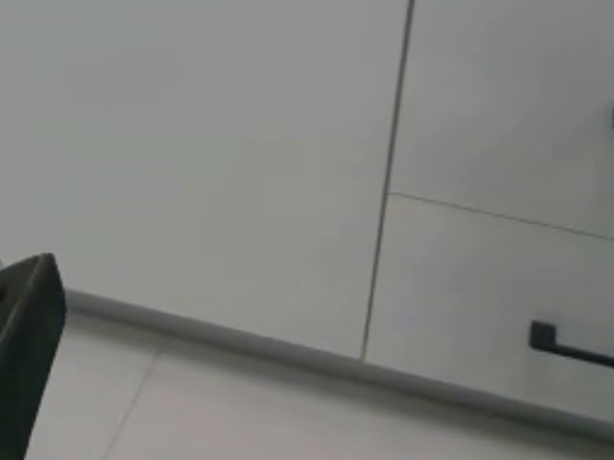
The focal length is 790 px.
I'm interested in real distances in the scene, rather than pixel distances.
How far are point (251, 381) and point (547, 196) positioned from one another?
417 mm

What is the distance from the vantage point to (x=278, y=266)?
686mm

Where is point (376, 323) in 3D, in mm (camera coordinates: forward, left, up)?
(701, -62, -85)

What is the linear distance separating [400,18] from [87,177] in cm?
31.4

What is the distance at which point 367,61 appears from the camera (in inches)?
20.51

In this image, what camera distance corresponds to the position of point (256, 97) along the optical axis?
0.566 m

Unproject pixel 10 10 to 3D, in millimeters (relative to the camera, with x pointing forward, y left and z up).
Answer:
(573, 210, 154)

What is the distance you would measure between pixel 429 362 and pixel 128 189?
310mm

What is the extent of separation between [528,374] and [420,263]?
0.519ft

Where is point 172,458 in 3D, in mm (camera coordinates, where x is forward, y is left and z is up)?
(781, 137, -233)

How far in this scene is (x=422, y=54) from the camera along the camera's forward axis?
0.507m

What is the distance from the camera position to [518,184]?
0.556m

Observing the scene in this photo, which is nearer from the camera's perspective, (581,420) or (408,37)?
(408,37)

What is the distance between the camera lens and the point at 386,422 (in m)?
0.824

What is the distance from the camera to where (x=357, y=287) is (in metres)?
0.676

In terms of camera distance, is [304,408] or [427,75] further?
[304,408]

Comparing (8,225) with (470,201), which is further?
(8,225)

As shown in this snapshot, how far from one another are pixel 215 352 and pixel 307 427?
13.7 cm

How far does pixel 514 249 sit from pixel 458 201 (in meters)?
0.060

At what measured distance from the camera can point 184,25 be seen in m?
0.541

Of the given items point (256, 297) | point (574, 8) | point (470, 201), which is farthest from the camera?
point (256, 297)

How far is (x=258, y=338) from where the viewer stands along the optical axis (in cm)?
83.4

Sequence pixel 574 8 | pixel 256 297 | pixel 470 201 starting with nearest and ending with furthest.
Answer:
pixel 574 8 → pixel 470 201 → pixel 256 297
